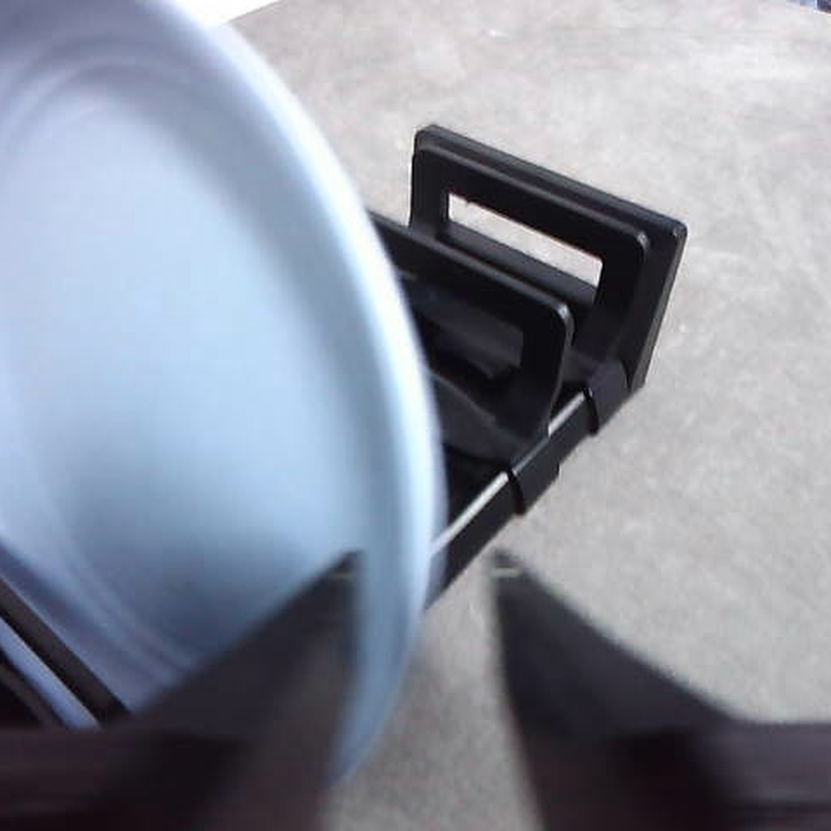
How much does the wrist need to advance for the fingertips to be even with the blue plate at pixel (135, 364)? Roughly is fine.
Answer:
Around 6 centimeters forward.
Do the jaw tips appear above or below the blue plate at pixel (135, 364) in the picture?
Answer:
The jaw tips appear below the blue plate at pixel (135, 364) in the picture.
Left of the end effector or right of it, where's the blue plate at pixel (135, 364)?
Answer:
Pretty sure it's left.
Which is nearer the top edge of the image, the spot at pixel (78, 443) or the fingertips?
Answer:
The spot at pixel (78, 443) is closer to the top edge than the fingertips.
